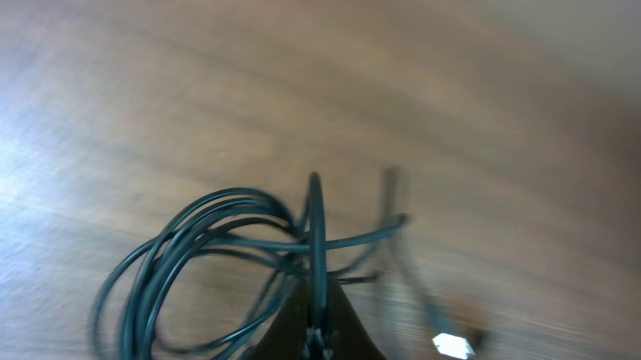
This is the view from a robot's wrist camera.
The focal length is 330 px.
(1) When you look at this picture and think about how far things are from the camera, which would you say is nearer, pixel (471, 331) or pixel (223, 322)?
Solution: pixel (223, 322)
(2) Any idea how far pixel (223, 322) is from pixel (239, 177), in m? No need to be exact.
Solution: 0.10
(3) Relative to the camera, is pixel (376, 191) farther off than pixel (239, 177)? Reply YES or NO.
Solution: YES.
